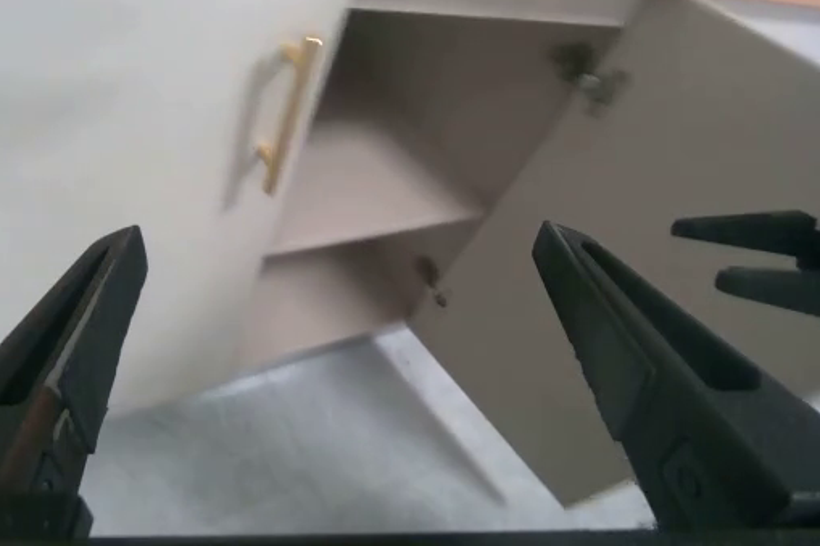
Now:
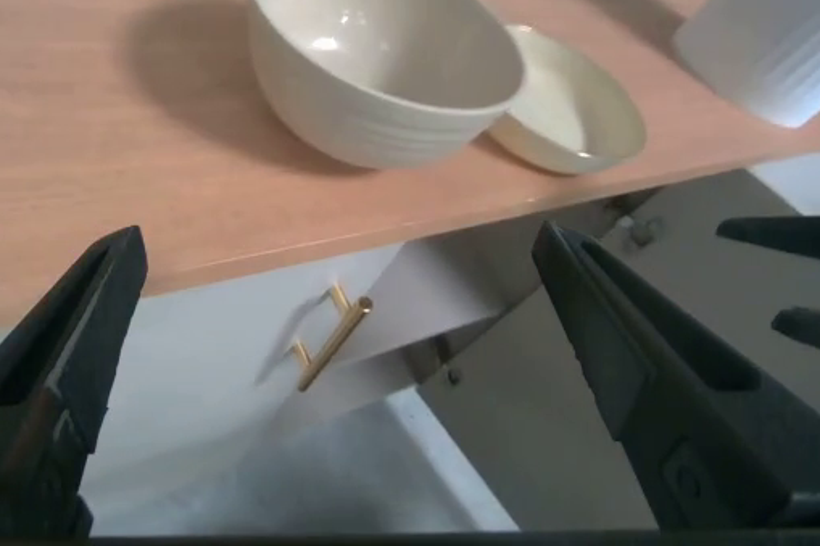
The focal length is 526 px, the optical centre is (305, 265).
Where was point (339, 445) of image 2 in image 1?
[330, 385]
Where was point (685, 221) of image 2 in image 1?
[637, 71]
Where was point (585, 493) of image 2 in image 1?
[575, 390]
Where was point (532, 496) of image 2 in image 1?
[525, 411]
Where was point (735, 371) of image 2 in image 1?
on the gripper
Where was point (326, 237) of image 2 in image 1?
out of view
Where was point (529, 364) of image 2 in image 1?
[509, 263]
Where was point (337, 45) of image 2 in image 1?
out of view
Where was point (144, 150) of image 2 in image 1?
out of view
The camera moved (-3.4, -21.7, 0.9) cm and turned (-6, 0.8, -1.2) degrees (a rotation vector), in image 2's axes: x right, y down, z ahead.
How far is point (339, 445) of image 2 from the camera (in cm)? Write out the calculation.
In image 1: (330, 385)
Lens distortion: small
Without the rotation = (330, 385) rotated by (6, -0.8, 1.2) degrees = (320, 329)
Disparity in y = 329 - 445 = -116 px
Pixels from centre = 329 - 265 = 64 px
Depth = (focal length · move down - pixels from centre · move ahead) / disparity = (526 · (-21.7) - 64 · 0.9) / (-116) = (-11414.2 - 57.6) / (-116) = -11471.8 / (-116) = 98.9 cm
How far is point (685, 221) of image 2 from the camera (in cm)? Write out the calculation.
In image 1: (637, 71)
Lens distortion: small
Without the rotation = (637, 71) rotated by (6, -0.8, 1.2) degrees = (646, 15)
Disparity in y = 15 - 221 = -206 px
Pixels from centre = 15 - 265 = -250 px
Depth = (focal length · move down - pixels from centre · move ahead) / disparity = (526 · (-21.7) - (-250) · 0.9) / (-206) = (-11414.2 - (-225)) / (-206) = -11189.2 / (-206) = 54.3 cm
